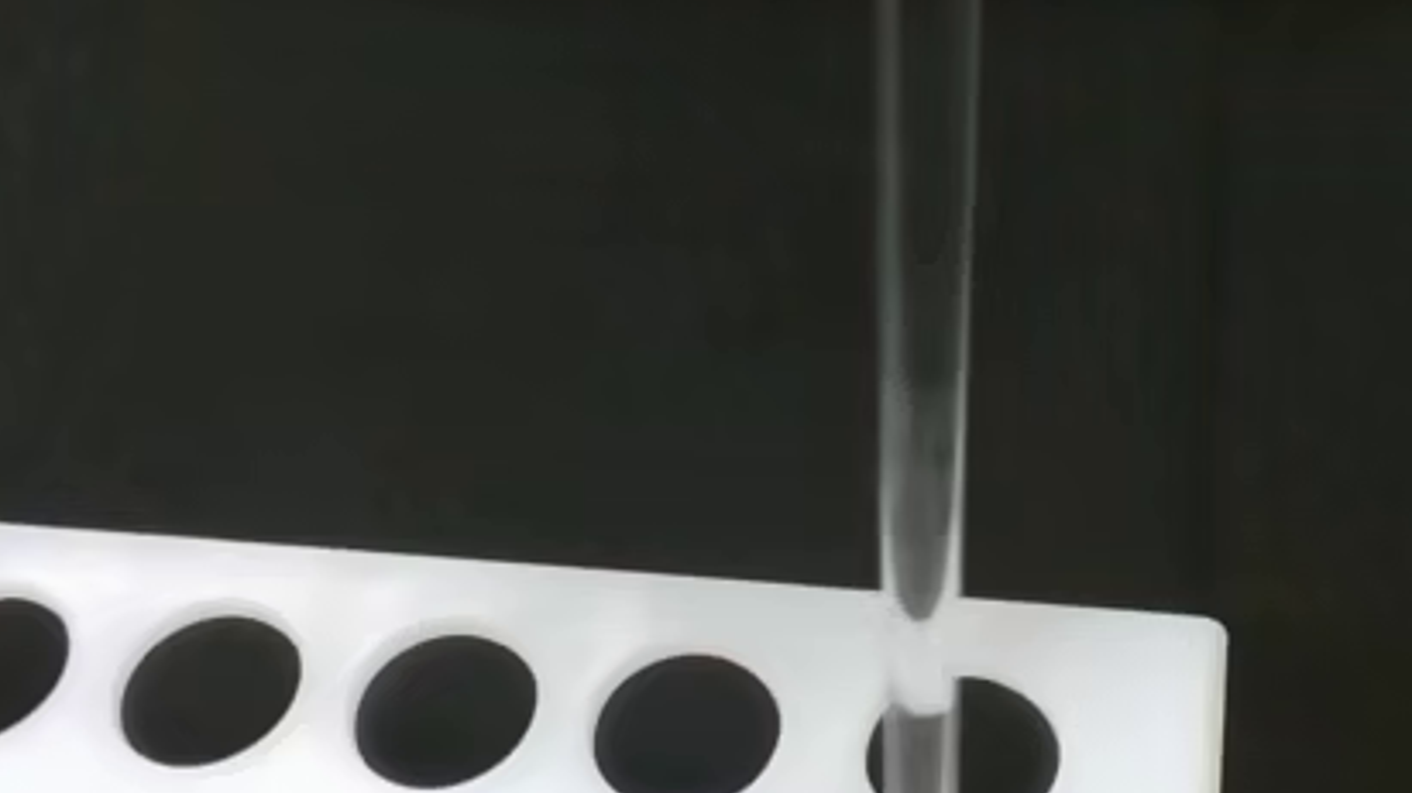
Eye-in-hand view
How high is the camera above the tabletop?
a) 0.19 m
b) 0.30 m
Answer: b) 0.30 m
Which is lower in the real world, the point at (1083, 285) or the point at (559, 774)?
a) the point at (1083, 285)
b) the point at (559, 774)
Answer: a) the point at (1083, 285)
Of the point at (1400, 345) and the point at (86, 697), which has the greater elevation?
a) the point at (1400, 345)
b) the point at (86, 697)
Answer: b) the point at (86, 697)
